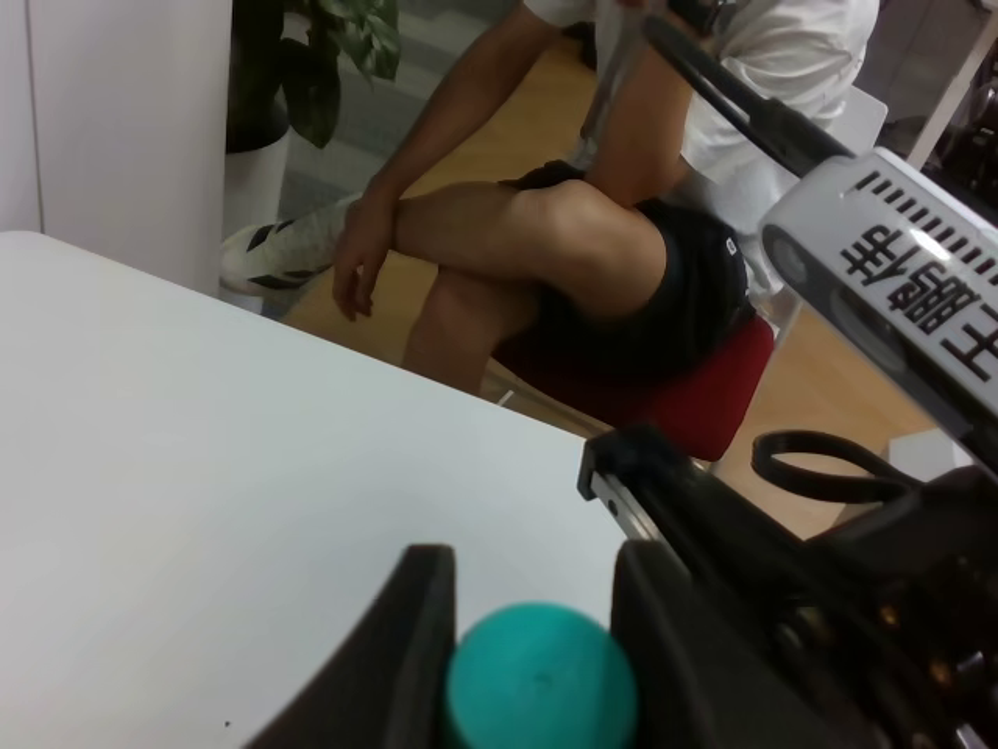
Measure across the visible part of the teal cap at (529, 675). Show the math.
Actual size ≈ 2.0 cm
Edge pixels: (448, 675), (632, 675)
Apparent size = 632 - 448 = 184 px
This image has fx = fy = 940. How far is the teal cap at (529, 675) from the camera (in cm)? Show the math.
Distance = focal length * actual size / apparent size = 940 * 2.0 / 184 = 10.2 cm
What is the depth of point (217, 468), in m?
0.55
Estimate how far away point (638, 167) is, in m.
0.98
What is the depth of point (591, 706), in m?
0.10
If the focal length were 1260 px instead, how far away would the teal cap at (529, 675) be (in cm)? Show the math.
Distance = focal length * actual size / apparent size = 1260 * 2.0 / 184 = 13.7 cm
